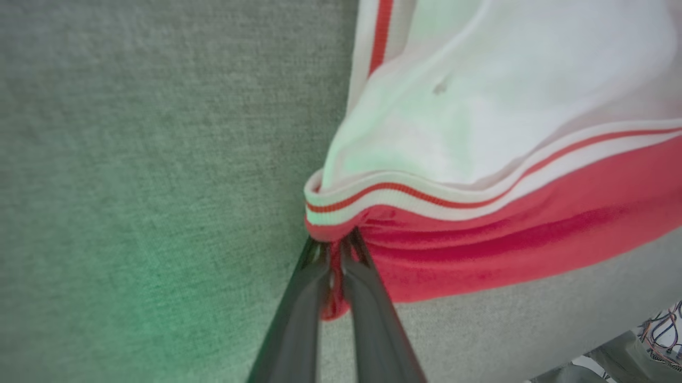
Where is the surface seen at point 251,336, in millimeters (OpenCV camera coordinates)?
(-31, 56, 93)

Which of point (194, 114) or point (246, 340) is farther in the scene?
point (246, 340)

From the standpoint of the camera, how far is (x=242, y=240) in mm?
82

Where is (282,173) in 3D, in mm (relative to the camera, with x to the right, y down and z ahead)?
(-17, -3, 79)

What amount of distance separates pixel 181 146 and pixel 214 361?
79mm

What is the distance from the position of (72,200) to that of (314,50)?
74 millimetres

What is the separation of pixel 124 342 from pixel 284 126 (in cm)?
8.8

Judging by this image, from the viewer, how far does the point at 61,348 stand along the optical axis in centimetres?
7.4

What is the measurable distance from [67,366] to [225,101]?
3.89 inches

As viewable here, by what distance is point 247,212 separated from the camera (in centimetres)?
8.0

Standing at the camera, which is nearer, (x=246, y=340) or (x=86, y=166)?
(x=86, y=166)

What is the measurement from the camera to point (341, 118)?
0.076 meters

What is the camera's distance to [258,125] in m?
0.072

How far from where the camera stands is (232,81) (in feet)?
0.216

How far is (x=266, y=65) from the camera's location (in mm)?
67

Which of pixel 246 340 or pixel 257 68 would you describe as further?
pixel 246 340

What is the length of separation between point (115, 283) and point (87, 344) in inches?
1.00

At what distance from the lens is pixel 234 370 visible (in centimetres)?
9.6

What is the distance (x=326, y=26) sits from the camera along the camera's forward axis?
2.64 inches

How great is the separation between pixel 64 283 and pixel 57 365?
0.105 feet

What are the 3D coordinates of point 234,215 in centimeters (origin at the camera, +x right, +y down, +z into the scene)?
(-3.2, 1.0, 7.9)
